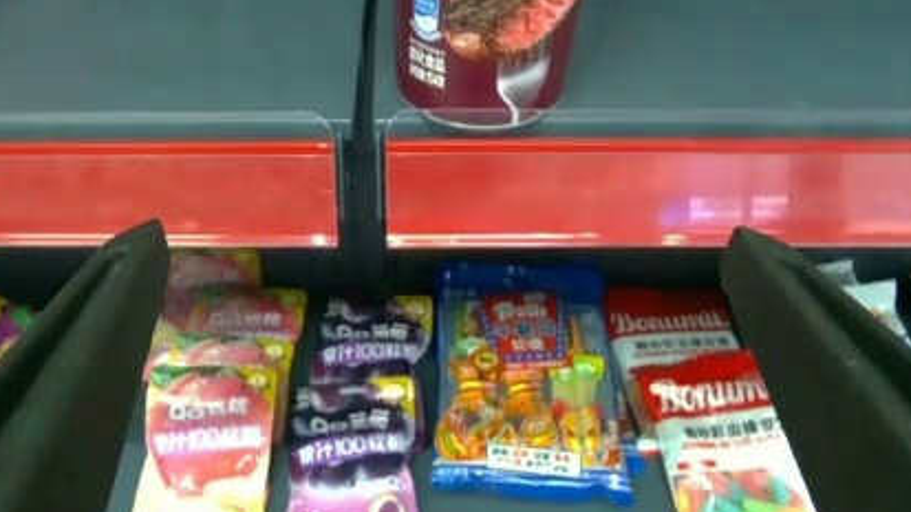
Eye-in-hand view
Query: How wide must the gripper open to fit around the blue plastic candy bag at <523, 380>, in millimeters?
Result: 145 mm
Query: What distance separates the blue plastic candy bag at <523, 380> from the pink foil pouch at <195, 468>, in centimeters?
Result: 27.9 cm
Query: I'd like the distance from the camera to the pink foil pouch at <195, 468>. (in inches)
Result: 22.5 in
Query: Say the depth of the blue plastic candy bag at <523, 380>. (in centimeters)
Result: 61.6 cm
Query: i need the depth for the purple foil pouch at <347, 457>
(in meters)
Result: 0.585 m
